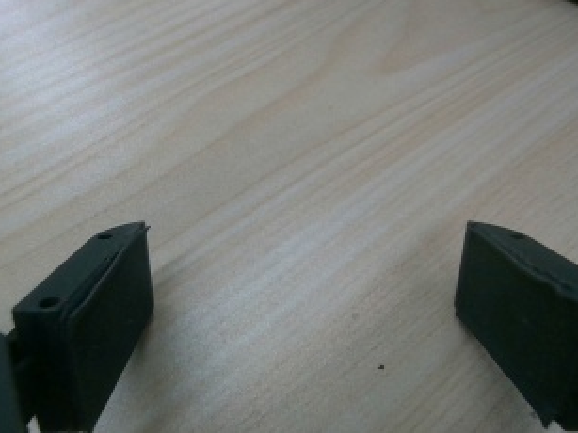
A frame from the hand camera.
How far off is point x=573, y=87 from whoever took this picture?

about 5.9 inches

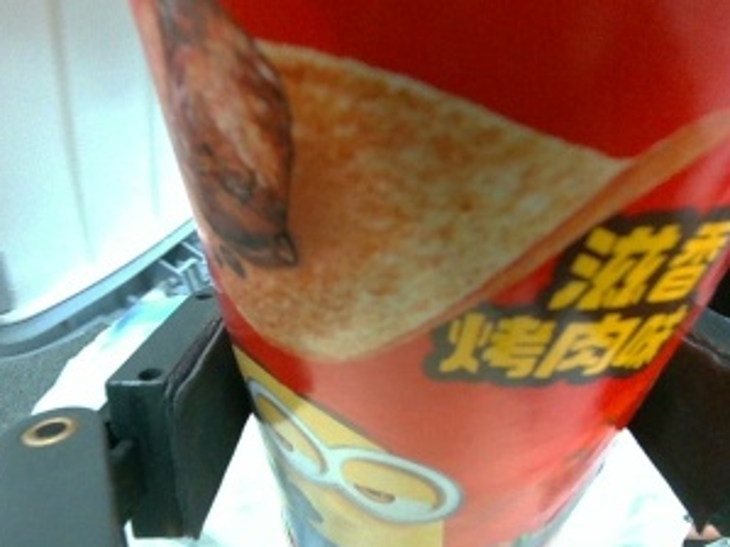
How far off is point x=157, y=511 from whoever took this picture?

about 2.9 inches

